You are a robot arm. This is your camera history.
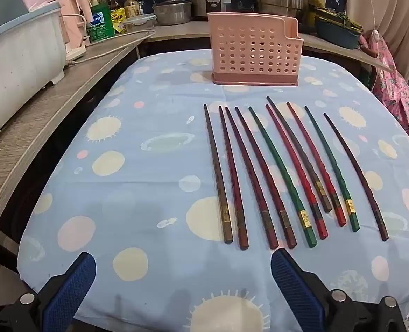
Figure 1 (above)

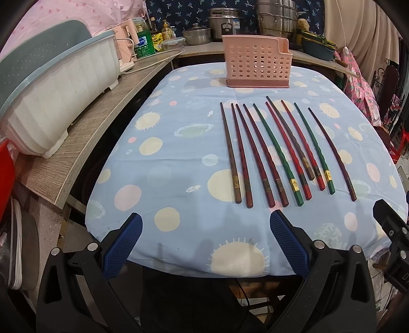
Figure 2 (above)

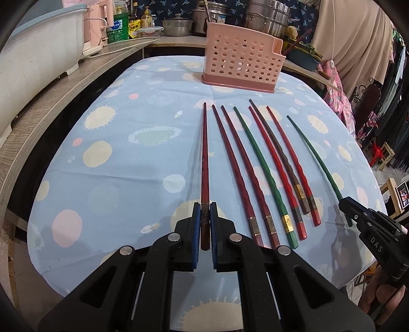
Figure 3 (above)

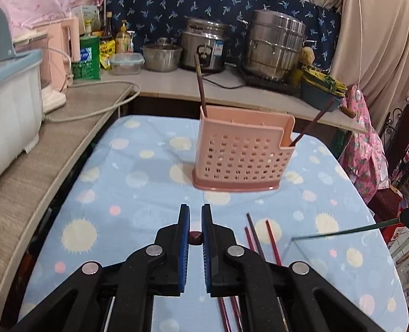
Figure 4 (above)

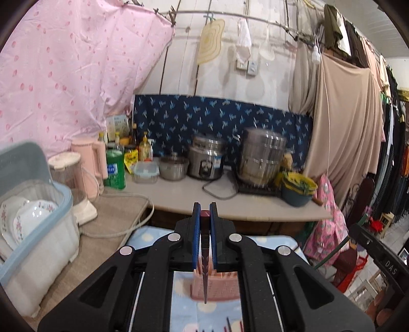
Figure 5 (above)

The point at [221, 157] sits 95.9 cm from the camera.
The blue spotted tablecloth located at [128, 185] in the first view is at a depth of 24.4 cm.
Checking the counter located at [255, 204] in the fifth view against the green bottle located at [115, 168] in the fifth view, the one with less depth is the green bottle.
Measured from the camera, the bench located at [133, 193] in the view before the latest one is 36.9 cm away.
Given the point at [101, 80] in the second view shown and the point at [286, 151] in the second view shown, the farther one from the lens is the point at [101, 80] in the second view shown.
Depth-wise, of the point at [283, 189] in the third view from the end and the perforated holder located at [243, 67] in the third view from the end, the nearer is the point at [283, 189] in the third view from the end.
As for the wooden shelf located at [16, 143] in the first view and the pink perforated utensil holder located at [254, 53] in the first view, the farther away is the pink perforated utensil holder.
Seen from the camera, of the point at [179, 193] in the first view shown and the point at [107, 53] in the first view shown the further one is the point at [107, 53] in the first view shown.
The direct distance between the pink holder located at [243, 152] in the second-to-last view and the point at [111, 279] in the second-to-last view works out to 31.5 cm.
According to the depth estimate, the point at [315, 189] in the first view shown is 23.0 cm from the camera.
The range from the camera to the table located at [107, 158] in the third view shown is 17.6 cm.
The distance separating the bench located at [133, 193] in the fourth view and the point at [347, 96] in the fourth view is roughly 134.3 cm.
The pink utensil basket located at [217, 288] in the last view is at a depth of 28.4 cm.
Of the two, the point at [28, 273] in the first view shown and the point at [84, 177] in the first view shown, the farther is the point at [84, 177] in the first view shown.
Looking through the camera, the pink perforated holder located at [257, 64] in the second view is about 32.4 cm away.
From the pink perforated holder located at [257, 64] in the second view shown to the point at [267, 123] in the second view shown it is 18.1 cm.
